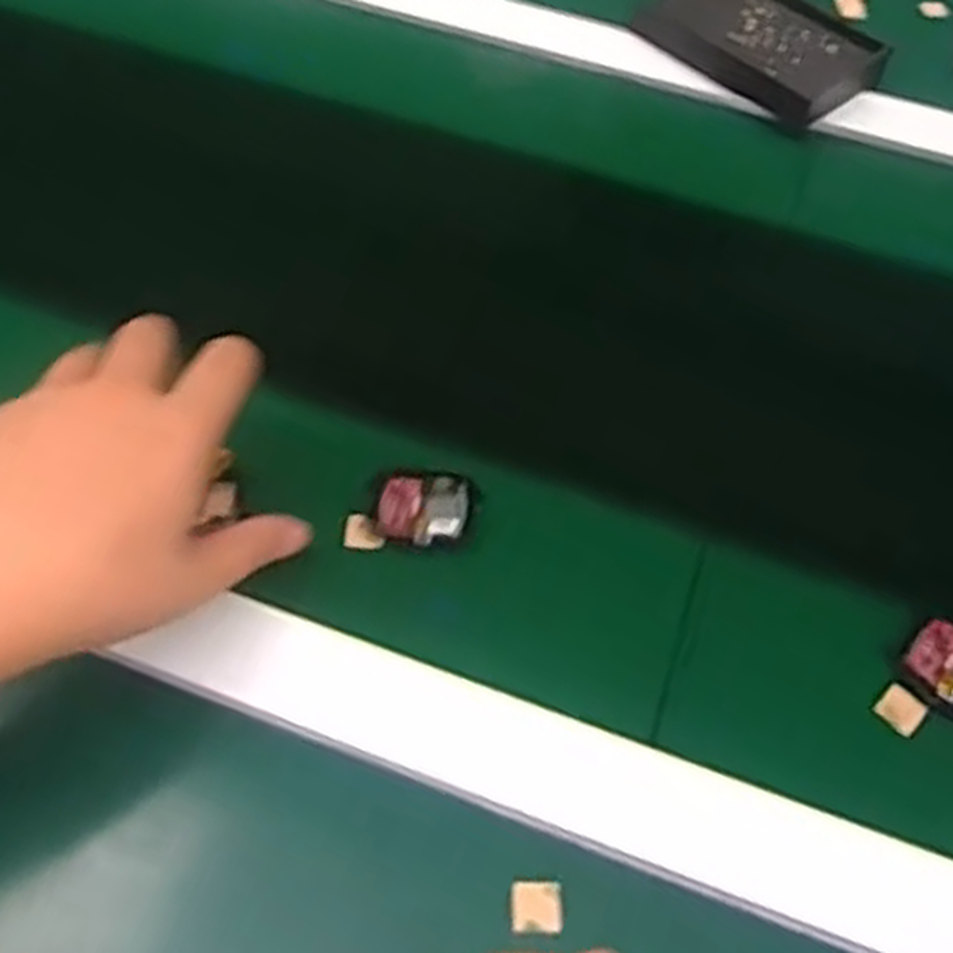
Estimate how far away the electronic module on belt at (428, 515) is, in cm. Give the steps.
Edge pixels: (368, 510), (474, 510)
True size ~ 4.5 cm
Size in the image = 474 - 368 = 106 px
Focal length ~ 1130 px
Depth = focal length * true size / size in the image = 1130 * 4.5 / 106 = 48.0 cm
